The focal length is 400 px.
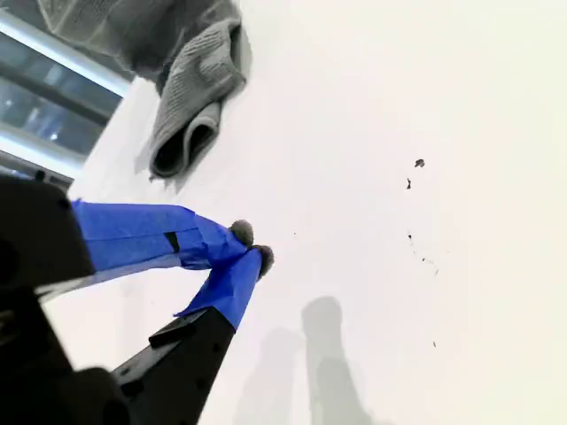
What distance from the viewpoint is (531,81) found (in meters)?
0.123

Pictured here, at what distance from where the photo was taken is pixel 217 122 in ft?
0.988

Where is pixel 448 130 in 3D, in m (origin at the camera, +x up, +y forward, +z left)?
(0.028, 0.139, -0.056)

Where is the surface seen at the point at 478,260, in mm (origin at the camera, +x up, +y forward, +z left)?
(-14, 114, -54)

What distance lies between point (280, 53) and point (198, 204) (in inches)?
4.53

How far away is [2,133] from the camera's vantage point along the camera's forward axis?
1.894m

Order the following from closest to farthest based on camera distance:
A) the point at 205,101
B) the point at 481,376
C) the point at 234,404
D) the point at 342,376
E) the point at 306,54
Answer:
the point at 481,376 → the point at 342,376 → the point at 234,404 → the point at 306,54 → the point at 205,101

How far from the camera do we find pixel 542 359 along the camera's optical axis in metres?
0.094

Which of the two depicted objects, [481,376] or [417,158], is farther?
[417,158]

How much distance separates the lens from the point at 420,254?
5.06 inches

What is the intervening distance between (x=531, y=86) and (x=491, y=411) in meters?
0.093

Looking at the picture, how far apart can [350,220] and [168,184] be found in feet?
0.707

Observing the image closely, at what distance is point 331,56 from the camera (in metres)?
0.215

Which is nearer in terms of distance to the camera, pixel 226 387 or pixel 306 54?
pixel 226 387

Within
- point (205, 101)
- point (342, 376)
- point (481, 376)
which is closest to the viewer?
point (481, 376)

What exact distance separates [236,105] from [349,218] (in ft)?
0.544

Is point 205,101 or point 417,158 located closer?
point 417,158

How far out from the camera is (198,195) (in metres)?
0.277

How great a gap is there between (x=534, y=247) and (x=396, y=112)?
0.077 meters

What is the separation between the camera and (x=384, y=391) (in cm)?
12.0

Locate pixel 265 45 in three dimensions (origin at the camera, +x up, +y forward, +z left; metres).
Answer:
(0.121, 0.291, 0.016)

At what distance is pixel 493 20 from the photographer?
0.142m

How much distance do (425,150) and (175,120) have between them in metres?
0.216
